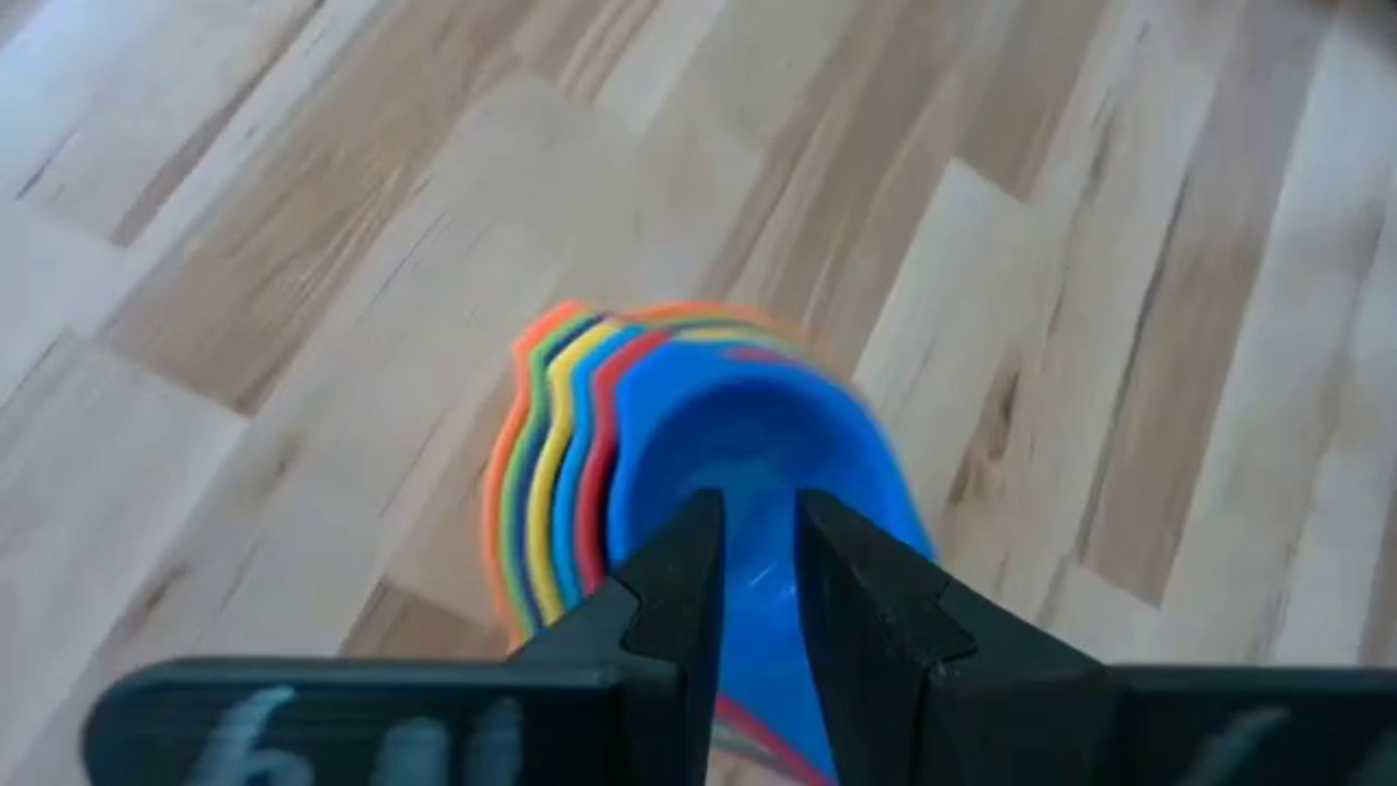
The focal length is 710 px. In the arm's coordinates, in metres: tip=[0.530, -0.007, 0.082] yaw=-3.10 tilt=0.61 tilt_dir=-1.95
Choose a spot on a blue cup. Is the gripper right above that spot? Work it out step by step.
Blue cup: at (751, 472)
Where the gripper would land: (654, 532)
Gap right in the image ≈ 0.005 m
Gap up in the image ≈ 0.011 m
Image right, in the arm's axes = (cos(yaw), sin(yaw)) = (cos(-3.10), sin(-3.10)) = (-0.999, -0.042)
Image up, in the arm's axes = (-sin(yaw), cos(yaw)) = (0.042, -0.999)
Move = gap right · image right + gap up · image up = 0.005 · (-0.999, -0.042) + 0.011 · (0.042, -0.999) = (-0.005, -0.011) m
Target = tip + move = (0.530, -0.007) + (-0.005, -0.011) = (0.525, -0.018) m
Distance to move = √((-0.005)² + (-0.011)²) = 0.012 m
Lined up (within 0.02 m)? 0.012 < 0.02, so yes
